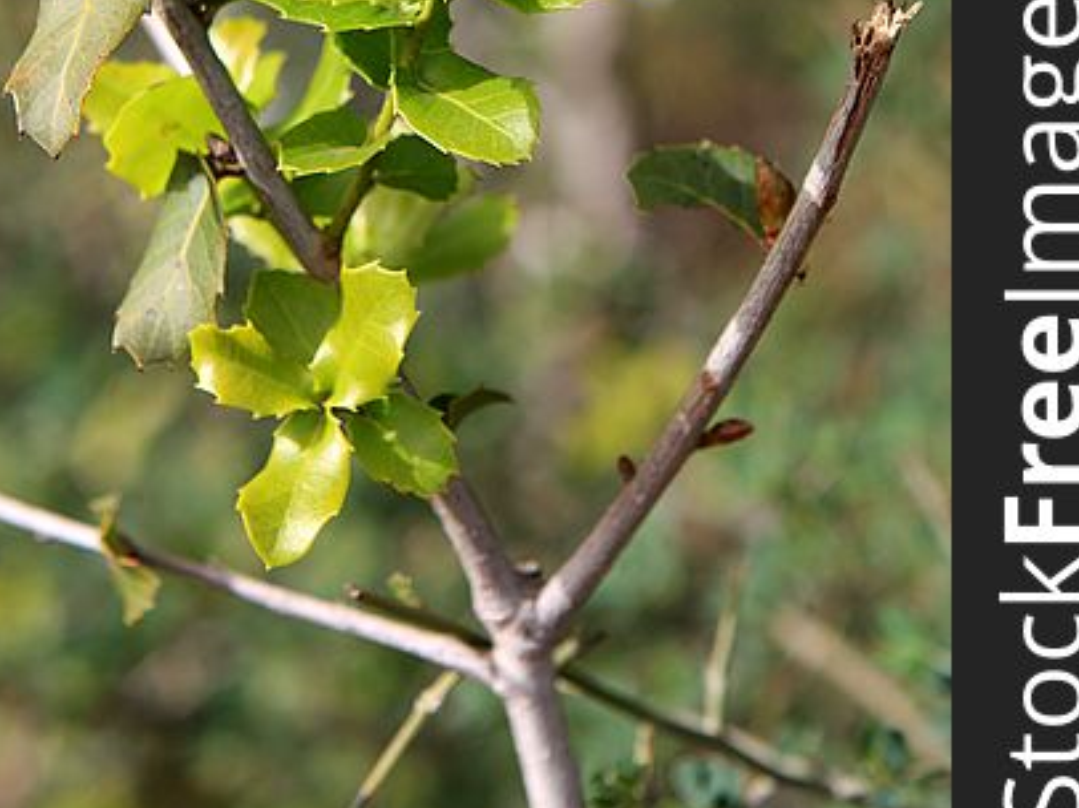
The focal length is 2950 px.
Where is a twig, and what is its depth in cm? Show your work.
Pixel: (734, 330)
Opposite edges: (554, 639), (915, 6)
Apparent span = sqrt((915 - 554)**2 + (639 - 6)**2) = 729 px
Actual span ~ 8.5 cm
Depth = focal length * actual span / apparent span = 2950 * 8.5 / 729 = 34.4 cm
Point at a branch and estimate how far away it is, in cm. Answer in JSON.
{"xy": [283, 205], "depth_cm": 34.3}
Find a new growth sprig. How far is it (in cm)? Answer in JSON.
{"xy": [368, 35], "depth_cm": 35.2}
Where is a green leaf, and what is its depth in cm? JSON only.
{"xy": [81, 9], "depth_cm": 33.1}
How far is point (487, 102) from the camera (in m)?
0.339
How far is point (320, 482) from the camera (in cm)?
34.4
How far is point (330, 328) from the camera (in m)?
0.347
